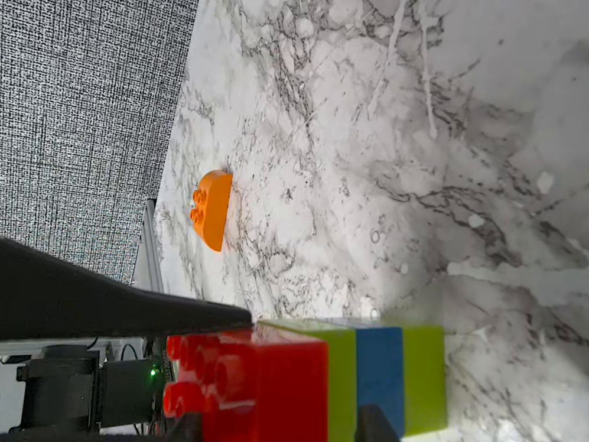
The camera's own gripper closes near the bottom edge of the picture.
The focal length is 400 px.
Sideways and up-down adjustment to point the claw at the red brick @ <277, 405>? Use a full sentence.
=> Move 0 cm to the left and 1 cm up to align with the red brick @ <277, 405>.
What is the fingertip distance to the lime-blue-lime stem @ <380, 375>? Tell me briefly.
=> Approximately 4 cm.
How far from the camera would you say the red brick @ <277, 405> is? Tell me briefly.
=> I'd estimate 9 cm.
